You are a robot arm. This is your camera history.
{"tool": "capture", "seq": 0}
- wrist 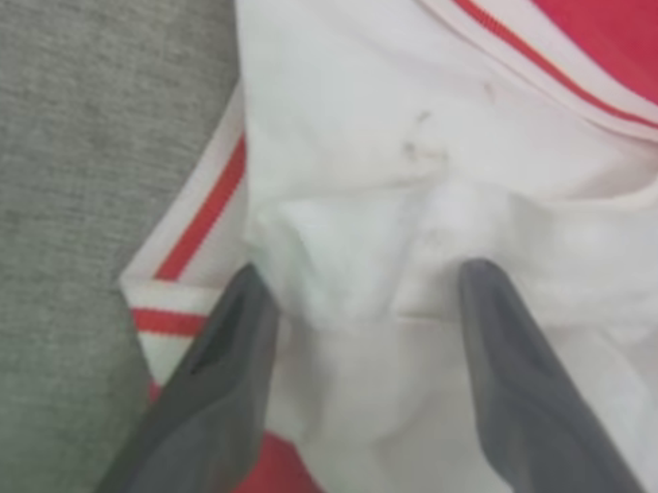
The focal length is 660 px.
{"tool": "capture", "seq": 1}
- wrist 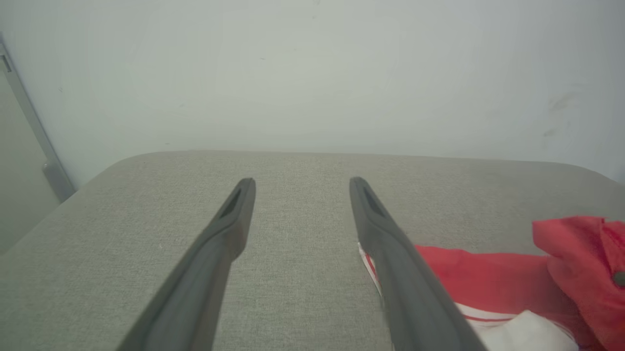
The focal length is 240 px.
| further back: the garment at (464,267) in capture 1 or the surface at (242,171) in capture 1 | The surface at (242,171) in capture 1 |
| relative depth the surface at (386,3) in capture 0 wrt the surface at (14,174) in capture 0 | 3 centimetres |
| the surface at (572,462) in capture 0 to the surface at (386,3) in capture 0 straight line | 10 centimetres |
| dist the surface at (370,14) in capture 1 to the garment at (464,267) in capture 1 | 52 centimetres |
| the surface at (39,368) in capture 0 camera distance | 11 centimetres |
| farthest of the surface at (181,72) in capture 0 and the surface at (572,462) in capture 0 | The surface at (181,72) in capture 0 |
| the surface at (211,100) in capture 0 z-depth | 12 centimetres |
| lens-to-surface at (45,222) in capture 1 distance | 32 centimetres |
